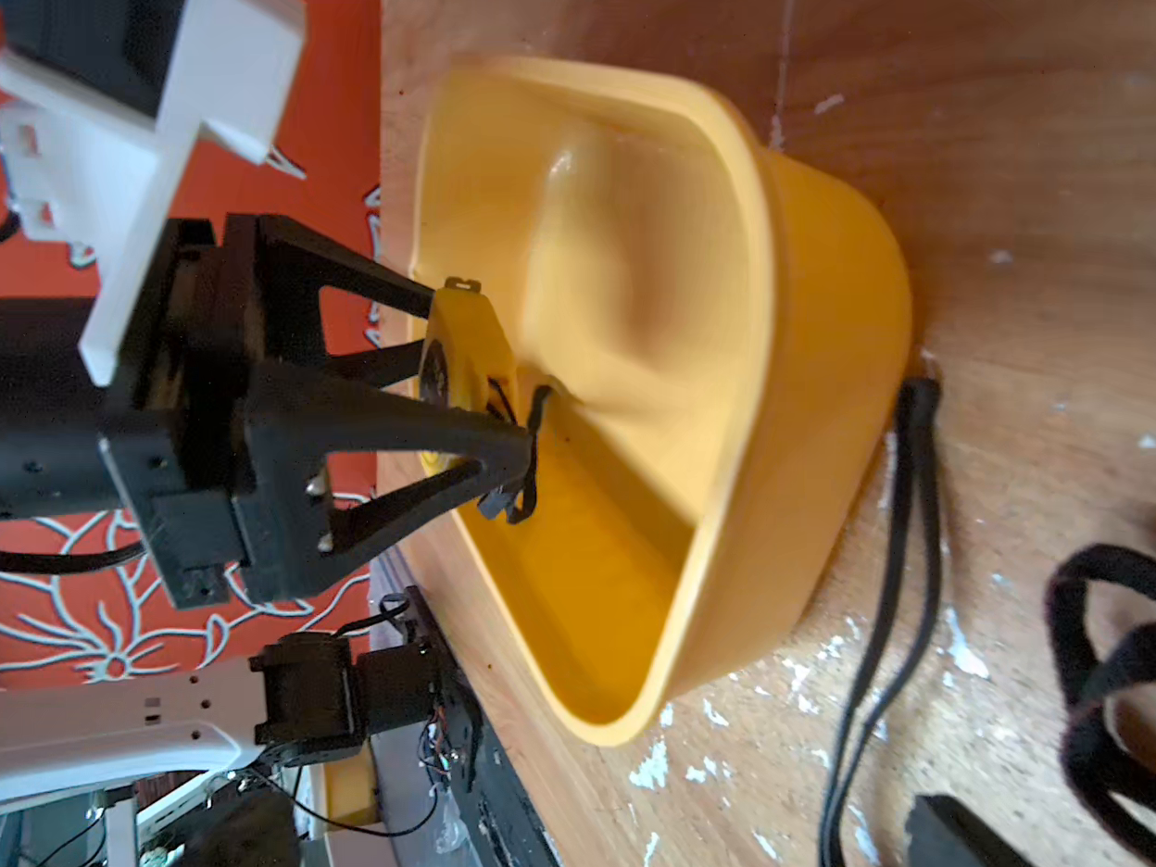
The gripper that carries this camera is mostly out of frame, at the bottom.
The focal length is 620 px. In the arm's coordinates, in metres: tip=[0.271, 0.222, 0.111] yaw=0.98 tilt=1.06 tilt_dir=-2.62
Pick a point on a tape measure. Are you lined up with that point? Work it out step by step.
Tape measure: pixel (458, 342)
Where the gripper would land if it went straight down: (977, 690)
Error right in the picture ≈ -0.120 m
Error up in the picture ≈ 0.083 m
Picture right, in the arm's axes = (cos(yaw), sin(yaw)) = (cos(0.98), sin(0.98)) = (0.557, 0.830)
Picture up, in the arm's axes = (-sin(yaw), cos(yaw)) = (-0.830, 0.557)
Move = error right × picture right + error up × picture up = -0.120 × (0.557, 0.830) + 0.083 × (-0.830, 0.557) = (-0.136, -0.053) m
New position = tip + move = (0.271, 0.222) + (-0.136, -0.053) = (0.135, 0.169) m
Distance to move = √((-0.136)² + (-0.053)²) = 0.146 m
Lined up (within 0.02 m)? 0.146 ≥ 0.02, so no
